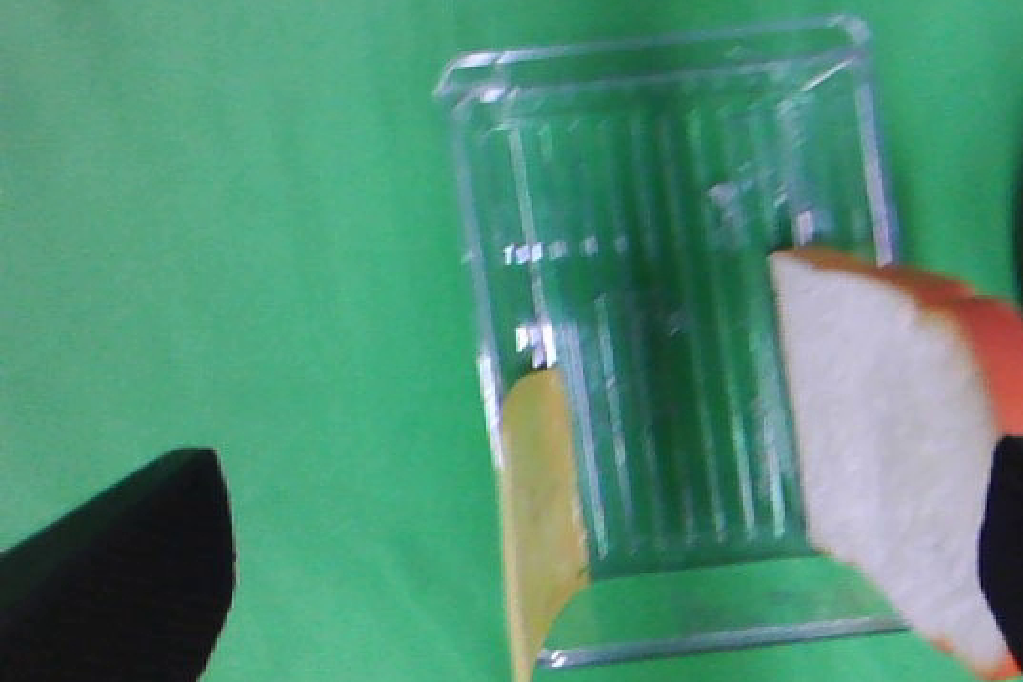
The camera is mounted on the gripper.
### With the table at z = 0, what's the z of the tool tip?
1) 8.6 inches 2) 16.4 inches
1) 8.6 inches

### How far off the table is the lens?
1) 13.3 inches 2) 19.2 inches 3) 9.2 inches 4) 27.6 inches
1) 13.3 inches

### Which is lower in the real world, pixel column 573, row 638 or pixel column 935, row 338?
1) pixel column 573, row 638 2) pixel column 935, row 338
1) pixel column 573, row 638

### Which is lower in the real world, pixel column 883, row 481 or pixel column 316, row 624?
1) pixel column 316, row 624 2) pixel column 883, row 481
1) pixel column 316, row 624

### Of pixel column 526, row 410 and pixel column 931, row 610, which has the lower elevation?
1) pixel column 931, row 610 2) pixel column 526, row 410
2) pixel column 526, row 410

